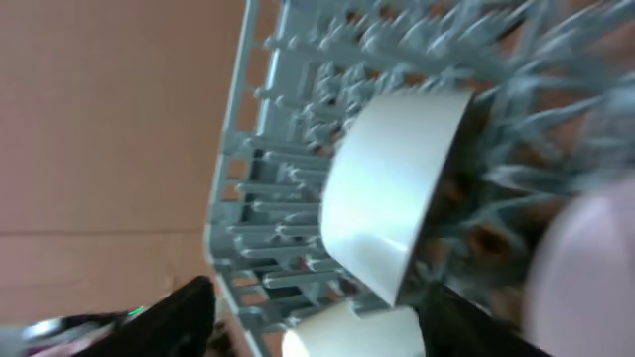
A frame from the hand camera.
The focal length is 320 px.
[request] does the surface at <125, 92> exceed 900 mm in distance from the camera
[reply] no
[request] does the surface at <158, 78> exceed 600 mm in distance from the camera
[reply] no
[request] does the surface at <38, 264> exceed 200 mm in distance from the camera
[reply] yes
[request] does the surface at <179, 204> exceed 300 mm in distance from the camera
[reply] yes
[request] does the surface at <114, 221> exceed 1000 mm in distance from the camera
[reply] no
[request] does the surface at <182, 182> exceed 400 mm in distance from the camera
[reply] yes
